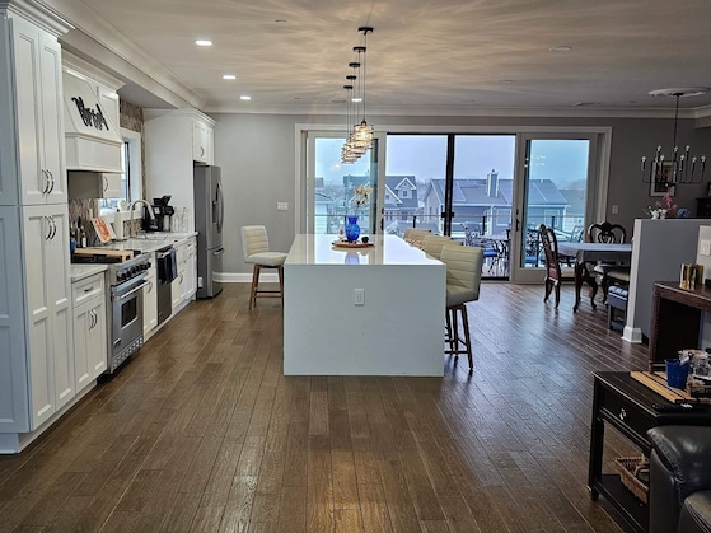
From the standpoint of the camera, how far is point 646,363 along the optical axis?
5.06 m

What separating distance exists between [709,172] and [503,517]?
28.2 ft

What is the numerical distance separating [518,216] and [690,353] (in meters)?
7.03

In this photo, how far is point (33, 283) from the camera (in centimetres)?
306

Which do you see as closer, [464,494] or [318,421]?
[464,494]

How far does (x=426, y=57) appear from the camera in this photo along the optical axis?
5.36 m

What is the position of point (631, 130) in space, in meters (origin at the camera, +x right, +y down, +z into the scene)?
(4.22, -2.08, 9.06)

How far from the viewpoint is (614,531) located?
2495mm

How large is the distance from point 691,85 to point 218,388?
6.34 meters

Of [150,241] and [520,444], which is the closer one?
[520,444]

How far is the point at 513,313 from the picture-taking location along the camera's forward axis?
7.04 meters

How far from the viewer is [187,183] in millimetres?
7215

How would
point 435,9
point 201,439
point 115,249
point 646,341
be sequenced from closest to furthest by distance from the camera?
point 201,439 → point 435,9 → point 115,249 → point 646,341

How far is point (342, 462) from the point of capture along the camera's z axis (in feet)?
10.0

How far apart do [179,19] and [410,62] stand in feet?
7.58

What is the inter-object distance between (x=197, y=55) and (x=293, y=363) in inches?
116

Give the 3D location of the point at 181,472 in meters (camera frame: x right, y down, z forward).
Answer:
(-0.88, 1.04, 2.90)

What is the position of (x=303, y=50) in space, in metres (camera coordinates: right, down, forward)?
(-0.45, -1.87, 5.02)

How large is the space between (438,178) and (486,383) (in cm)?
539

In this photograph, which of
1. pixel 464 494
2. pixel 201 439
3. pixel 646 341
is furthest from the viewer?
pixel 646 341

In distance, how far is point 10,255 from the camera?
2931 millimetres

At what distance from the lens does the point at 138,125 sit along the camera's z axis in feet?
22.8

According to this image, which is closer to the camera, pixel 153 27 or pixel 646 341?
pixel 153 27
